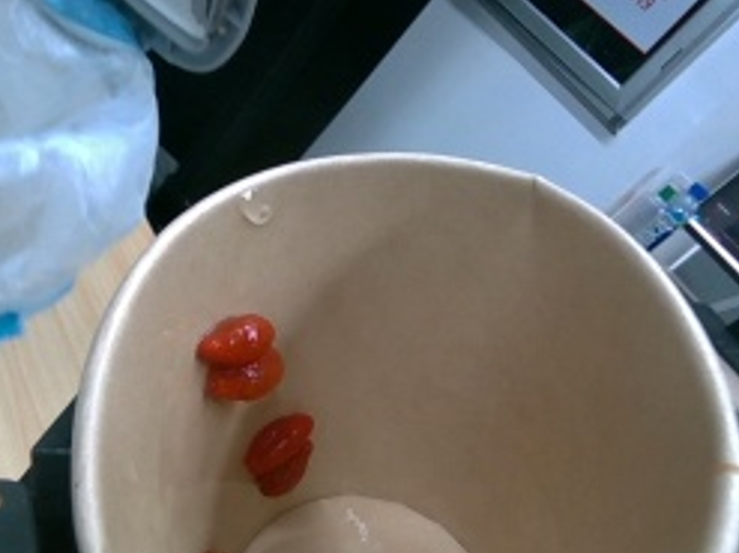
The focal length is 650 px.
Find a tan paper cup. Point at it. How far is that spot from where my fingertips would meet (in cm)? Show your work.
Where the fingertips would meet: at (372, 372), depth ~ 11.2 cm
Tan paper cup: at (498, 548), depth ~ 13.4 cm
Ahead = object depth - fingertip depth = 13.4 - 11.2 = 2.2 cm
Right of the fingertips ~ 2.8 cm
Down from the fingertips ~ 3.8 cm
Straight-line distance = sqrt(ahead**2 + right**2 + down**2) = sqrt(2.2**2 + 2.8**2 + 3.8**2) = 5.2 cm
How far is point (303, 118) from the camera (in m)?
1.60
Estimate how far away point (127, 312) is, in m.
0.08
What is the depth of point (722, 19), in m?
1.17
